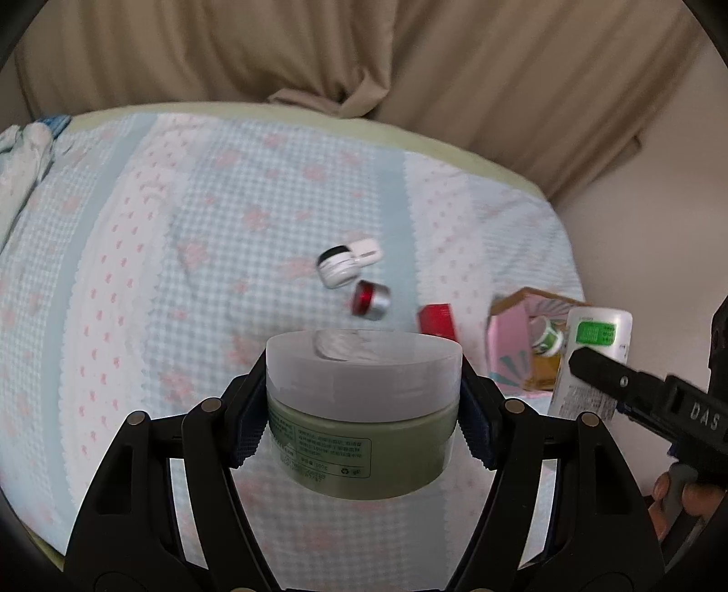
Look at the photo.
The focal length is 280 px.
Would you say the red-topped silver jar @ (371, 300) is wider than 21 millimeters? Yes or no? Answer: yes
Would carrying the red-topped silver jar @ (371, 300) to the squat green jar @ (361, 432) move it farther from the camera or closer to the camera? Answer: closer
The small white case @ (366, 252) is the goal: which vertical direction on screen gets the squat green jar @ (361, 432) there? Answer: up
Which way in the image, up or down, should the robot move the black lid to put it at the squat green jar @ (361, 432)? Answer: down
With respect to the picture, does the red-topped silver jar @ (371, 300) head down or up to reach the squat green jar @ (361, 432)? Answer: down
